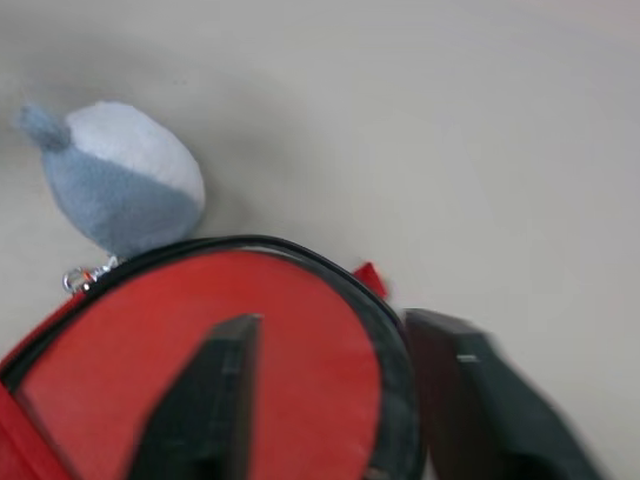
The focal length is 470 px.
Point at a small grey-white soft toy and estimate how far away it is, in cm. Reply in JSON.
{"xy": [125, 181], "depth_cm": 23.2}
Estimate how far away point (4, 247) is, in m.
0.279
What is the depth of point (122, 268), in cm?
25.2
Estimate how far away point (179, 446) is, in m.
0.061
